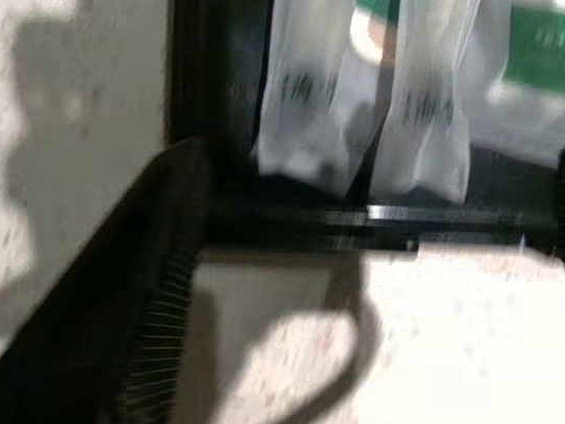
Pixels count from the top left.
Q1. Is the surface at (74, 46) nearer than 4 inches to the camera or not? Yes or no?
A1. no

Q2. Is the surface at (497, 324) nearer than 20 inches to the camera or not? Yes or no?
A2. yes

Q3. Is the surface at (479, 335) nearer than 20 inches to the camera or not? Yes or no?
A3. yes

Q4. Is the surface at (15, 129) nearer than 5.3 inches to the camera or not? Yes or no?
A4. no

Q5. Is the surface at (230, 168) nearer than 20 inches to the camera or not? Yes or no?
A5. yes

